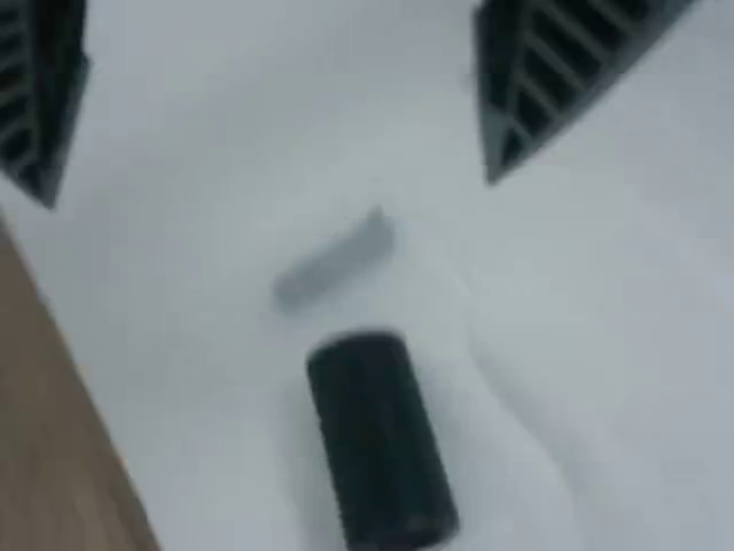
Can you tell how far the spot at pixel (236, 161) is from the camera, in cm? about 18.2 centimetres
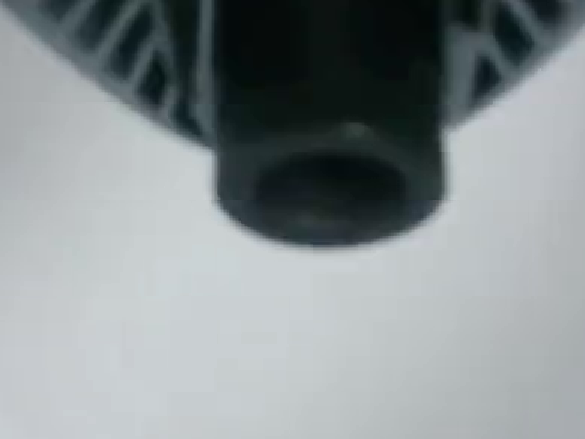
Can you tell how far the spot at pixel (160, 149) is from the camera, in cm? about 27.6 centimetres
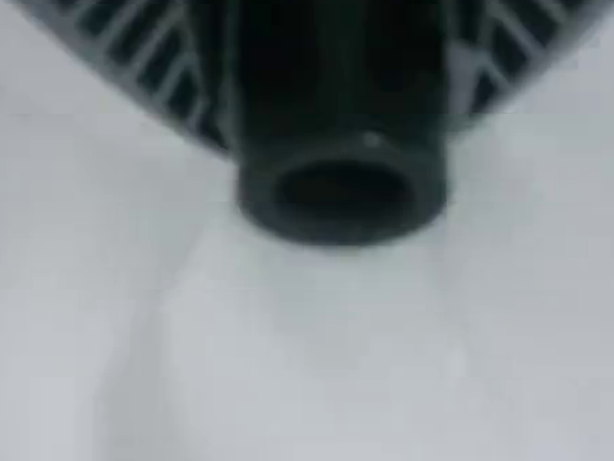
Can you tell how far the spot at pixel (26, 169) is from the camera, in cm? about 13.3 centimetres
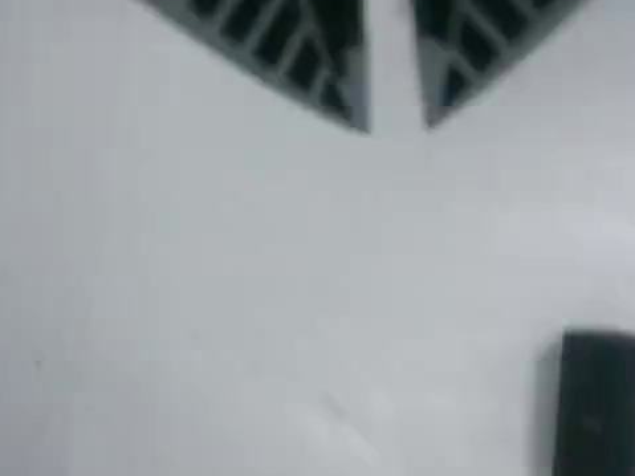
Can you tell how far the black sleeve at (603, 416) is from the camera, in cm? about 24.3 centimetres
